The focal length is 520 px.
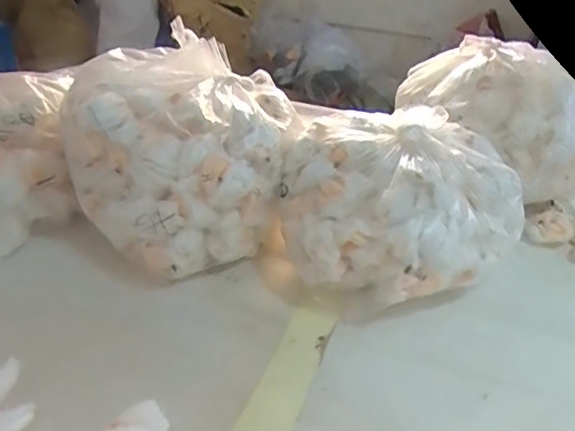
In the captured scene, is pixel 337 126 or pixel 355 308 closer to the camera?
pixel 355 308

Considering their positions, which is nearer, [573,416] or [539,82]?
[573,416]

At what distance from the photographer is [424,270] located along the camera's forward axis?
0.504m

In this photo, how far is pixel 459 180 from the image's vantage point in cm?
54.9

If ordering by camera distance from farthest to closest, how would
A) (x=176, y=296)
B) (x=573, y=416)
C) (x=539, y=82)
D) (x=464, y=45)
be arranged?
(x=464, y=45), (x=539, y=82), (x=176, y=296), (x=573, y=416)

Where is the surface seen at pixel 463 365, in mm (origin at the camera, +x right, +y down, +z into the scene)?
(167, 143, 497)

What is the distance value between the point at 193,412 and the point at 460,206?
1.019 ft

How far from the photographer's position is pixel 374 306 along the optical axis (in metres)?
0.516

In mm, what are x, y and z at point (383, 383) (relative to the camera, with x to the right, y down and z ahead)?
(87, 152, 476)

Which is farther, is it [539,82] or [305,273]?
[539,82]

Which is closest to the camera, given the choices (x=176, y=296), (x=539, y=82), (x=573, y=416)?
(x=573, y=416)

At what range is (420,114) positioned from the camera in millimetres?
624

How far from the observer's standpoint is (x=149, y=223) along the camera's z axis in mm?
530

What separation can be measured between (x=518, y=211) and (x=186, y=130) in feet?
1.194

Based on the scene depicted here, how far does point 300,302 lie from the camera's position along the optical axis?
0.561 m

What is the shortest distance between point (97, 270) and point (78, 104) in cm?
17.5

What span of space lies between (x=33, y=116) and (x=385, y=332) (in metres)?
0.468

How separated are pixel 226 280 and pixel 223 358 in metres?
0.114

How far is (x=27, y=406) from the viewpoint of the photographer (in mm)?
394

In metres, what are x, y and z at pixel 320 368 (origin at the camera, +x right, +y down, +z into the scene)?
(0.031, 0.142, 0.487)

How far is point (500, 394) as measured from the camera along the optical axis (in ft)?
1.557

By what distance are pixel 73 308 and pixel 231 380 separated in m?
0.186

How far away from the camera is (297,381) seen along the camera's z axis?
47.2cm
